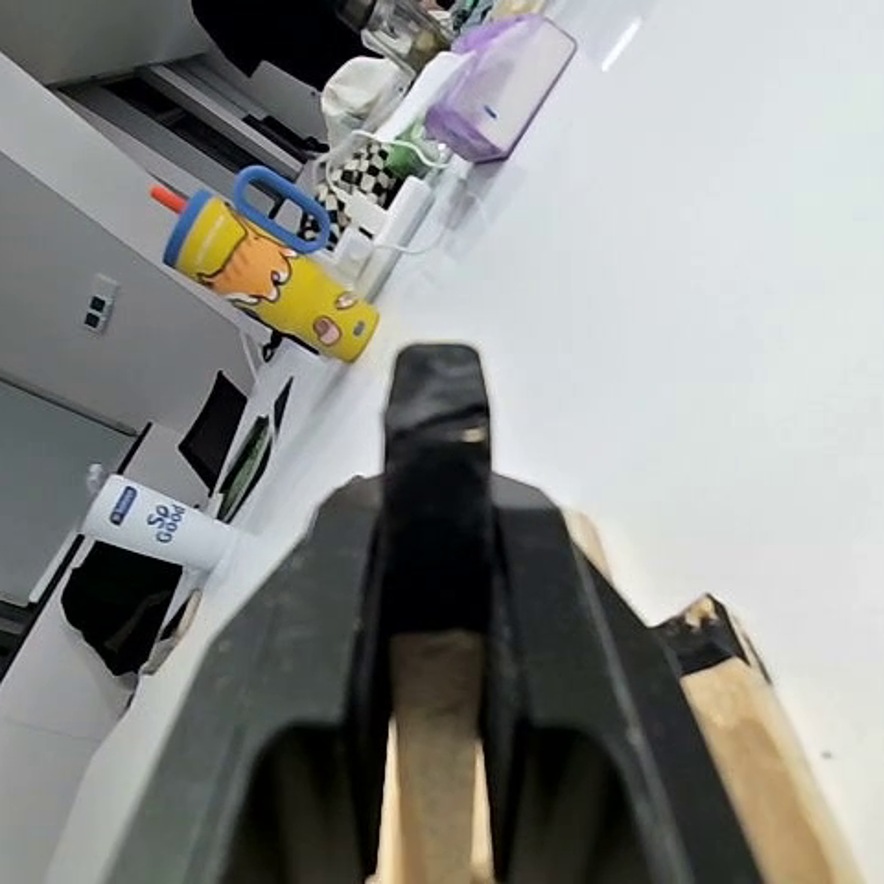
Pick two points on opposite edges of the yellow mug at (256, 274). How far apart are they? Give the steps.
Actual size ≈ 7.6 cm
Opposite edges: (240, 306), (276, 237)
Size in pixels = sqrt((276 - 240)^2 + (306 - 237)^2) = 78 px
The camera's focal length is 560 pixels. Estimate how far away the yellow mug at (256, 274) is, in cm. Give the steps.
Distance from the camera = focal length * actual size / size in pixels = 560 * 7.6 / 78 = 54.6 cm
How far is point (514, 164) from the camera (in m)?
0.432
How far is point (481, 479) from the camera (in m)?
0.068
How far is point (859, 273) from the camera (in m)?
0.138
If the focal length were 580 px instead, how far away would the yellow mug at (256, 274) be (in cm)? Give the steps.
Distance from the camera = focal length * actual size / size in pixels = 580 * 7.6 / 78 = 56.5 cm
